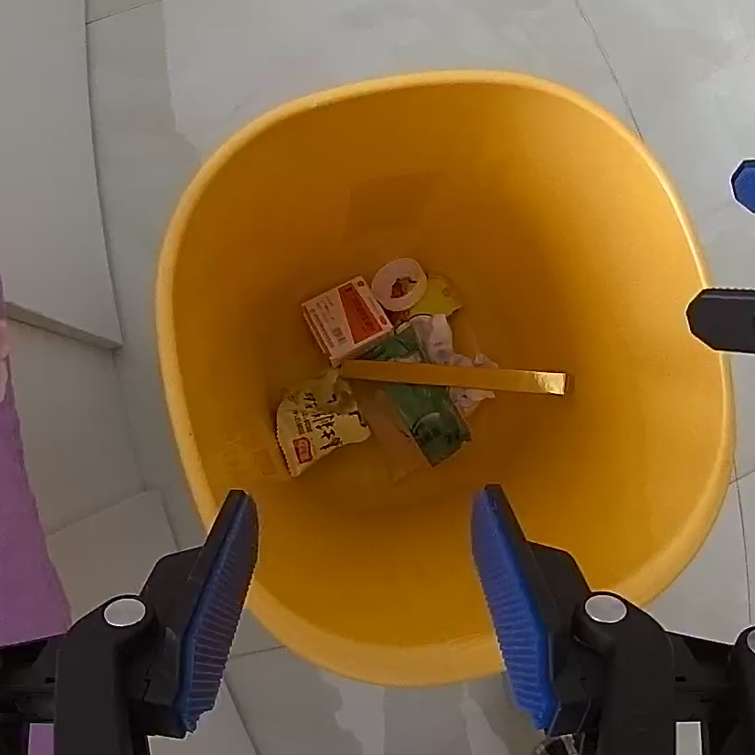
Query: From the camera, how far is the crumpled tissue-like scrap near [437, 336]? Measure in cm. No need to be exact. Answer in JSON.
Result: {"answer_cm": 38}
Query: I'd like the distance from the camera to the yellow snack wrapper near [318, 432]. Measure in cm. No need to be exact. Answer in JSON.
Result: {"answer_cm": 36}
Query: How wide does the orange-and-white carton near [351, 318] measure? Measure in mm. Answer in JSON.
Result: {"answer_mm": 51}
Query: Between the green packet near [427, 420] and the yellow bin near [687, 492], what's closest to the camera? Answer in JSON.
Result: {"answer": "yellow bin"}
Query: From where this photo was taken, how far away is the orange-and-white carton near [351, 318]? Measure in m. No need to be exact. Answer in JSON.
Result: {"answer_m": 0.38}
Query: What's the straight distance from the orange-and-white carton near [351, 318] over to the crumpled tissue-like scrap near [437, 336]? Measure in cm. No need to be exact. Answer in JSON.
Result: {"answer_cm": 6}
